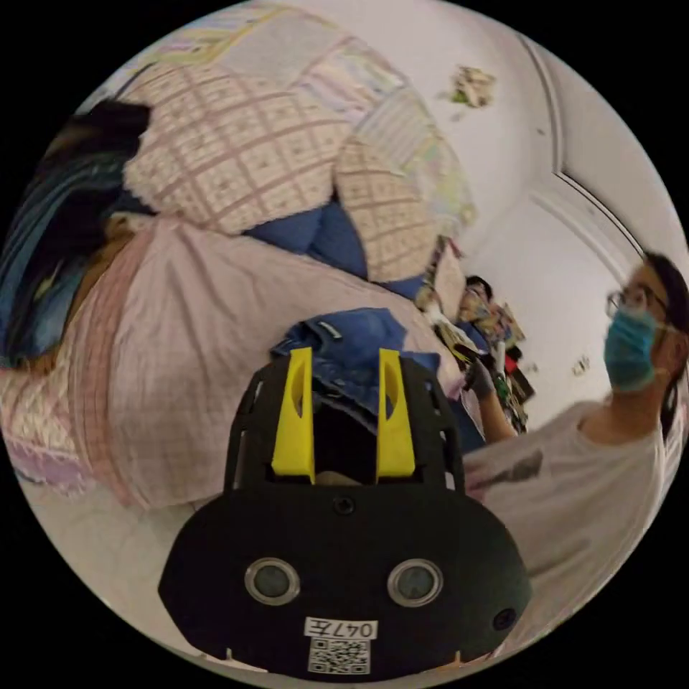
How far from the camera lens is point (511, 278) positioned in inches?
129.00

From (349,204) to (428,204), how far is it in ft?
6.064

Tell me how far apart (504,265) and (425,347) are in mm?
3795

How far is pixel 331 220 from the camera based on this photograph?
1.255m

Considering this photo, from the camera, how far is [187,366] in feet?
1.229

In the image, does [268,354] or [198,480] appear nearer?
[198,480]

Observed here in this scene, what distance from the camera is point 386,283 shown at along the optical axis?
189.5 cm

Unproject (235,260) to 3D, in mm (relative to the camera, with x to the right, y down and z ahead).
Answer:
(-475, -385, 739)

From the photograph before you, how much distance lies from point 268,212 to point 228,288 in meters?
0.599

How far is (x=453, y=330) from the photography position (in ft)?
6.953

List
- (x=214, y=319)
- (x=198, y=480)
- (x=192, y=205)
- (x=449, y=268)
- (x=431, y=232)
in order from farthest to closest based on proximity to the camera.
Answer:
(x=449, y=268) > (x=431, y=232) > (x=192, y=205) > (x=214, y=319) > (x=198, y=480)

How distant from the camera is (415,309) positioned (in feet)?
7.615

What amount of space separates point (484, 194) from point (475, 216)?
0.505 metres

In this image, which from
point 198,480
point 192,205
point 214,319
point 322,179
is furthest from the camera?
point 322,179

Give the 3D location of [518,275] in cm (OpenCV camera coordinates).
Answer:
(364.5, -160.1, 316.6)

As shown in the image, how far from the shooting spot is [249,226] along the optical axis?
2.869 ft

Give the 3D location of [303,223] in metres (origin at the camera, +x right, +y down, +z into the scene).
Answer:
(-0.261, -0.788, 1.093)

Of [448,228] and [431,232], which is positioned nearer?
[431,232]

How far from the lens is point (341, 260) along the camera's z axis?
1.465m

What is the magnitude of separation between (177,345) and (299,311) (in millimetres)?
493

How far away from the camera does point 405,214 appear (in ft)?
5.092

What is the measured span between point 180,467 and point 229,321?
408 mm

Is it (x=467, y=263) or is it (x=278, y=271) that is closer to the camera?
(x=278, y=271)
